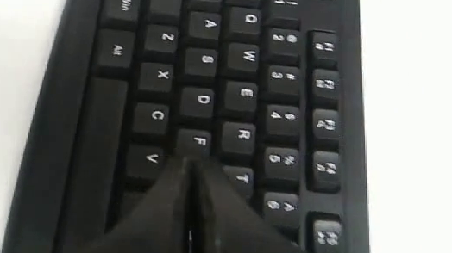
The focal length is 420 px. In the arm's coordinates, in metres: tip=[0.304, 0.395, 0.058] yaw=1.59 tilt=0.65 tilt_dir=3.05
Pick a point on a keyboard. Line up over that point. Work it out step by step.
Keyboard: at (196, 51)
Where the gripper would land: (173, 212)
Error right in the picture: about 0.007 m
Error up in the picture: about 0.069 m
Picture right, in the arm's axes = (cos(yaw), sin(yaw)) = (cos(1.59), sin(1.59)) = (-0.019, 1.000)
Picture up, in the arm's axes = (-sin(yaw), cos(yaw)) = (-1.000, -0.019)
Move = error right * picture right + error up * picture up = 0.007 * (-0.019, 1.000) + 0.069 * (-1.000, -0.019) = (-0.069, 0.006) m
New position = tip + move = (0.304, 0.395) + (-0.069, 0.006) = (0.235, 0.401) m
Length of the move = sqrt((-0.069)^2 + 0.006^2) = 0.069 m
Lined up to begin with (within 0.02 m)? 0.069 >= 0.02, so no
